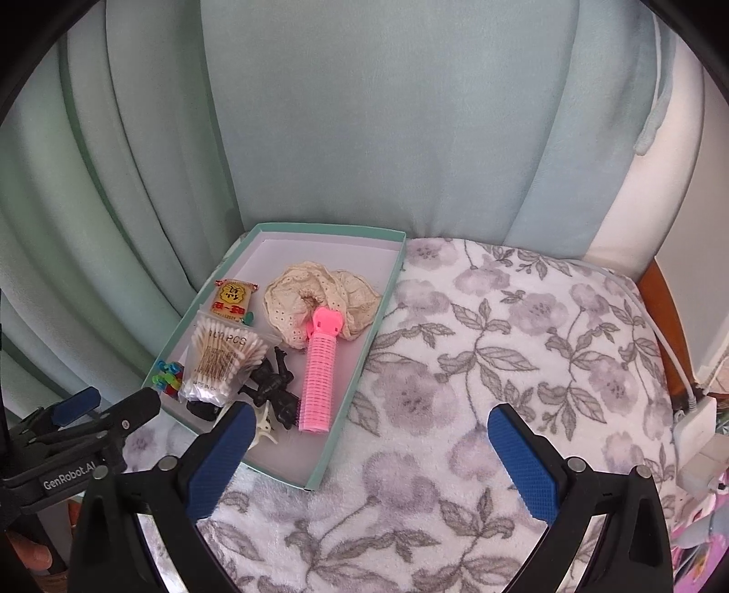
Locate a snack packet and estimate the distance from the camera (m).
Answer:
(233, 296), 0.285 m

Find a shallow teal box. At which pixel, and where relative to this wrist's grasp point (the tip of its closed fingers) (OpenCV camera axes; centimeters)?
[391, 283], offset (2.3, -7.6, 16.0)

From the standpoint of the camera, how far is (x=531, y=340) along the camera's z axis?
9.94 inches

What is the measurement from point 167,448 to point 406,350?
0.28 meters

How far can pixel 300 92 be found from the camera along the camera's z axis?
0.21 m

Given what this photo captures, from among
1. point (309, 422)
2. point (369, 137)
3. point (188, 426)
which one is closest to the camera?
point (309, 422)

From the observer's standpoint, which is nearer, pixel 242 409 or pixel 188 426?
pixel 242 409

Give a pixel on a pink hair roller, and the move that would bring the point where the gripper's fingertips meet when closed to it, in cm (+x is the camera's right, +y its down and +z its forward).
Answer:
(320, 369), offset (-3.9, 0.2, 8.9)

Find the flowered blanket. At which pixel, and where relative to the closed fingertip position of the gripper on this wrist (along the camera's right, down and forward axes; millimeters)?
(524,364), offset (149, 5, 110)

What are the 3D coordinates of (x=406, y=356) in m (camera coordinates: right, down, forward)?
(0.035, 0.033, 0.263)

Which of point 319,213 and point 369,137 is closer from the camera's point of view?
point 369,137

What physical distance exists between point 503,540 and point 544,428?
0.338 ft

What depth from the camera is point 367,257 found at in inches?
13.67

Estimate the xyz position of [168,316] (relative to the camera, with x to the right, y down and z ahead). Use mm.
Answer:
(-272, -6, 310)

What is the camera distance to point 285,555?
0.525 feet

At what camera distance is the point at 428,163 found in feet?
0.86

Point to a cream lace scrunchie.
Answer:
(318, 291)

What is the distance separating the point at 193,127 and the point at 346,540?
0.47m

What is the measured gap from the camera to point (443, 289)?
30.6cm

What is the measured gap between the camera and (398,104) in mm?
212

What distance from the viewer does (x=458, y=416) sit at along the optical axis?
0.22 metres

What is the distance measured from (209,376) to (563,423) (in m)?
0.31
